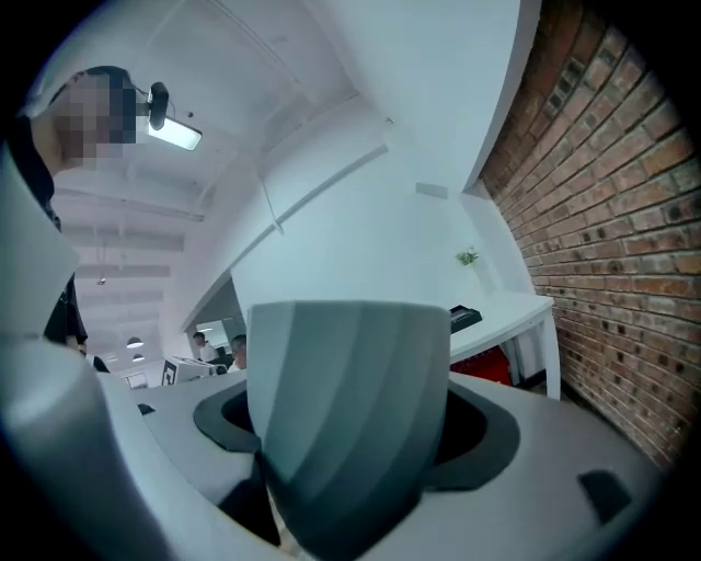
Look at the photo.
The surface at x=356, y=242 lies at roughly 126.4 cm from the camera.
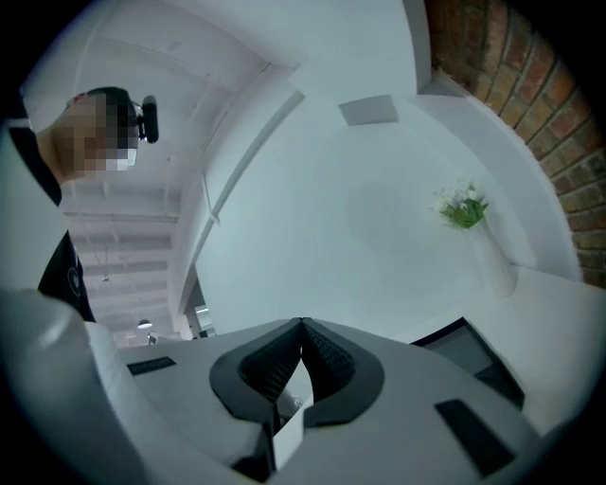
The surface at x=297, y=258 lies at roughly 71.6 cm from the camera.
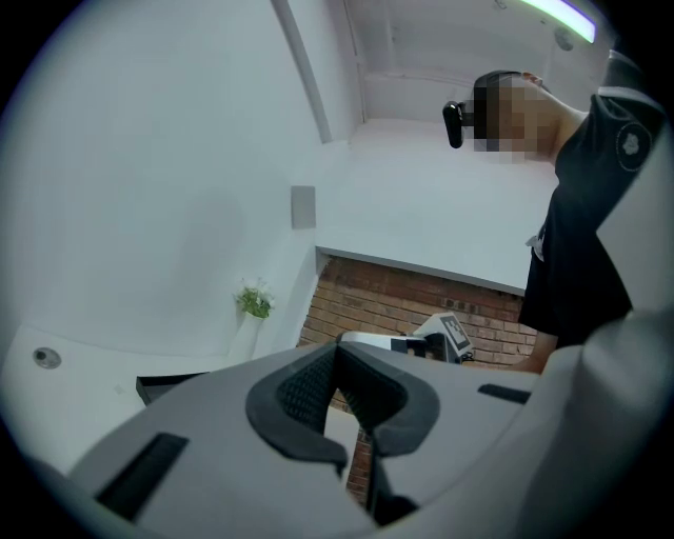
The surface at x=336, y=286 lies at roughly 86.7 cm from the camera.
